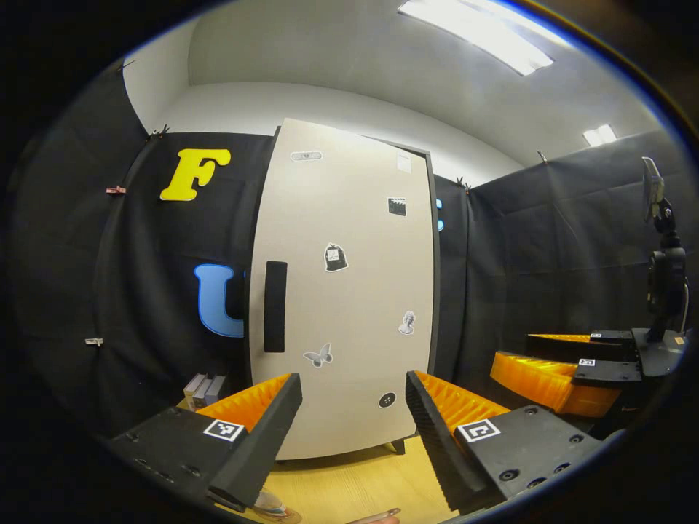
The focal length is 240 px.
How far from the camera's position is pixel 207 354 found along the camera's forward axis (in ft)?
2.248

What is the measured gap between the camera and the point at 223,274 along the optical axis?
2.527 feet

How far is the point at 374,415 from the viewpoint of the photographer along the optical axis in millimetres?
387

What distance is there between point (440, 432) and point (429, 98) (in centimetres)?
213.5

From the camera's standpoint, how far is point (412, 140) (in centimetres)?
139.7

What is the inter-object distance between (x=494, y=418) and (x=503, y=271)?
123.3cm

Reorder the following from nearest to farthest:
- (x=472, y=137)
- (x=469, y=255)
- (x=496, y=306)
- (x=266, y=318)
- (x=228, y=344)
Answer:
(x=266, y=318) < (x=228, y=344) < (x=496, y=306) < (x=469, y=255) < (x=472, y=137)

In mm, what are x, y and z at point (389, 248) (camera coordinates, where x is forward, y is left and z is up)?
(440, -76, 29)

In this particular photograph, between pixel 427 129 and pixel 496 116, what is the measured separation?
70.5cm

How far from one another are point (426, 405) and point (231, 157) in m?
1.157

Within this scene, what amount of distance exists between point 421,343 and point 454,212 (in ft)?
3.791

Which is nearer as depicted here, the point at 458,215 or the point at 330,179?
the point at 330,179

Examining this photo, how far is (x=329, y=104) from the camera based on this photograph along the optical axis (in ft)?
4.094

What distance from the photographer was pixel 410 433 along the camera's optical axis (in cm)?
40.0

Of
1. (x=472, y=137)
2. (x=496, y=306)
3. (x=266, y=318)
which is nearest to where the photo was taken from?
(x=266, y=318)

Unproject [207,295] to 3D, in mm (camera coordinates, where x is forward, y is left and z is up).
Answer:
(732, 523, -138)

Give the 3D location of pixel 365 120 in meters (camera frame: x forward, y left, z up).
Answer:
(1.302, -0.099, 1.089)

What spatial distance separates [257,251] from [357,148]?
337 mm

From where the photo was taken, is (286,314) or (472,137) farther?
(472,137)

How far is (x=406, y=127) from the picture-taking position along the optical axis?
1.418m

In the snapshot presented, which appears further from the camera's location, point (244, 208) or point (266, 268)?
point (244, 208)

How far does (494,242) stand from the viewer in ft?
3.702

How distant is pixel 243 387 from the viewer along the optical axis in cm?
70.2
